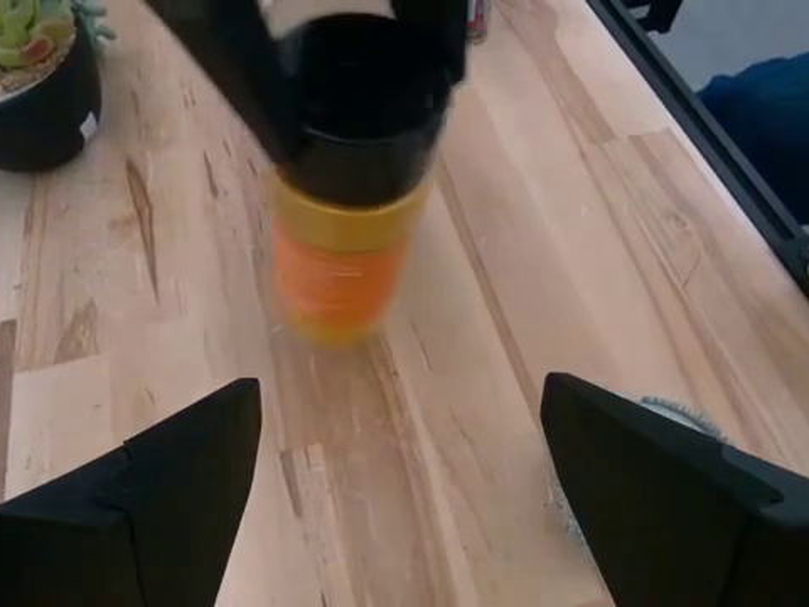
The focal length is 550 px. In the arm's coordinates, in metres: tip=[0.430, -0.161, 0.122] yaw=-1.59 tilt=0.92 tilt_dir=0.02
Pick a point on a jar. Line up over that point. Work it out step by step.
Jar: at (344, 253)
Where the gripper would land: (400, 526)
Gap right in the image ≈ -0.015 m
Gap up in the image ≈ 0.054 m
Image right, in the arm's axes = (cos(yaw), sin(yaw)) = (cos(-1.59), sin(-1.59)) = (-0.019, -1.000)
Image up, in the arm's axes = (-sin(yaw), cos(yaw)) = (1.000, -0.019)
Move = gap right × image right + gap up × image up = -0.015 × (-0.019, -1.000) + 0.054 × (1.000, -0.019) = (0.054, 0.014) m
Target = tip + move = (0.430, -0.161) + (0.054, 0.014) = (0.484, -0.147) m
Length of the move = √(0.054² + 0.014²) = 0.056 m
Lined up before the move (within 0.02 m)? 0.056 ≥ 0.02, so no
